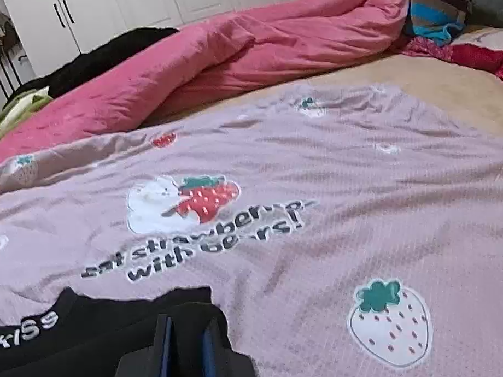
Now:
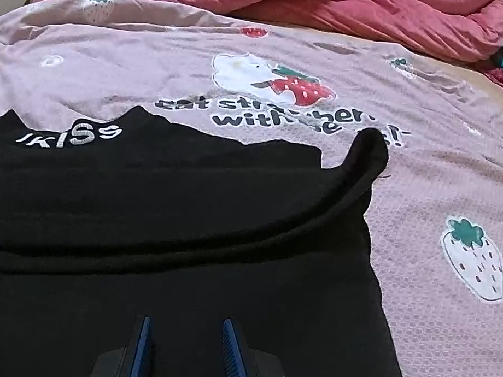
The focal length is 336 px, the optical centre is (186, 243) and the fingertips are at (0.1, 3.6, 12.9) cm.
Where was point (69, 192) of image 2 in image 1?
out of view
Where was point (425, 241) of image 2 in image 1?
[329, 330]
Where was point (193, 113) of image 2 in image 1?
[113, 275]
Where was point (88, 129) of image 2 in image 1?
[32, 325]
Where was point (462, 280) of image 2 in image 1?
[372, 356]
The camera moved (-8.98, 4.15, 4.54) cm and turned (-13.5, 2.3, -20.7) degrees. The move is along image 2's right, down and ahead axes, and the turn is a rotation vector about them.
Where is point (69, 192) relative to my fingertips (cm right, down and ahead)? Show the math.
Same point in image 1: out of view, so can't triangulate
Estimated depth ≈ 19.2 cm
Right of the camera ≈ -7.1 cm
Down from the camera ≈ -3.1 cm
From the fingertips = (right, down, depth) - fingertips = (-7.1, -3.1, 19.2) - (0.1, 3.6, 12.9) = (-7.2, -6.7, 6.3) cm
Between the fingers? no
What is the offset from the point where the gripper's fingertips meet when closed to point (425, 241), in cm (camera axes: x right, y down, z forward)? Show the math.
Same point in image 1: (329, 330)
Lens distortion: too large to triangulate
Estimated depth ≈ 18.4 cm
Right of the camera ≈ 16.1 cm
Down from the camera ≈ -0.1 cm
From the fingertips = (right, down, depth) - fingertips = (16.1, -0.1, 18.4) - (0.1, 3.6, 12.9) = (16.0, -3.7, 5.5) cm
Between the fingers? no
